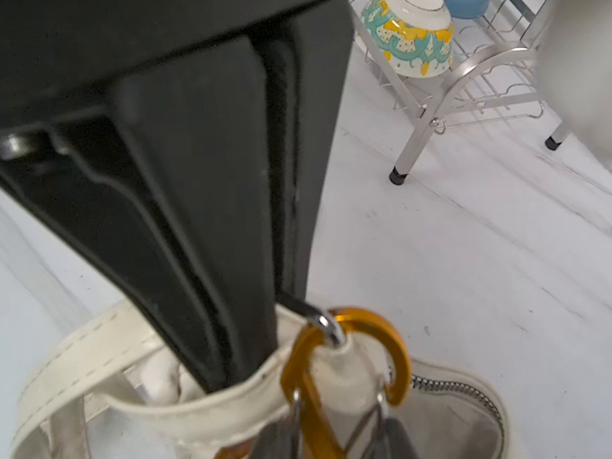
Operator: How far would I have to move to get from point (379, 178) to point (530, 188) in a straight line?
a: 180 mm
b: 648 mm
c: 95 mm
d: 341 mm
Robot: a
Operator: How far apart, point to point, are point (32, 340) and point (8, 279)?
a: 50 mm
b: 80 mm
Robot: a
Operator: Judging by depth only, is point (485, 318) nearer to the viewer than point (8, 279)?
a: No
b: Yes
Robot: a
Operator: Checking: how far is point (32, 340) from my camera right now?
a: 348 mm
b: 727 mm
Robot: a
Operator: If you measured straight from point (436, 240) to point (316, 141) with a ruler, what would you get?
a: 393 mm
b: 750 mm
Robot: a
